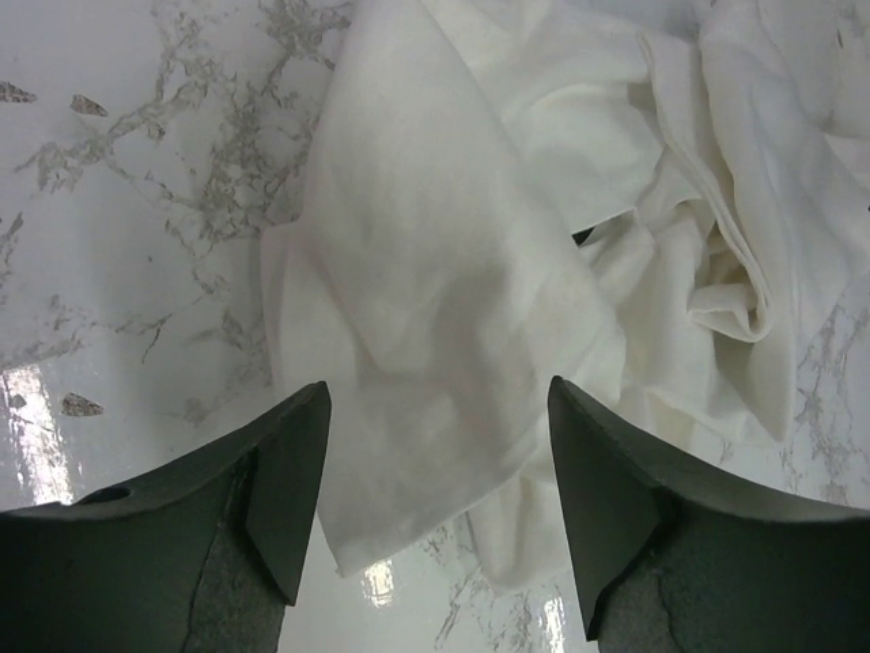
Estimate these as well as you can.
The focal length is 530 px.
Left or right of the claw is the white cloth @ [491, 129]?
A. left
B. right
B.

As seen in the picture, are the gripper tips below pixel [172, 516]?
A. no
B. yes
A.

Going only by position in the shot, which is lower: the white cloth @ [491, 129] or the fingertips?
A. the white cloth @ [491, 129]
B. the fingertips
B.

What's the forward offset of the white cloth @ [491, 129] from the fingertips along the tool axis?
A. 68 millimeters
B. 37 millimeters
A.

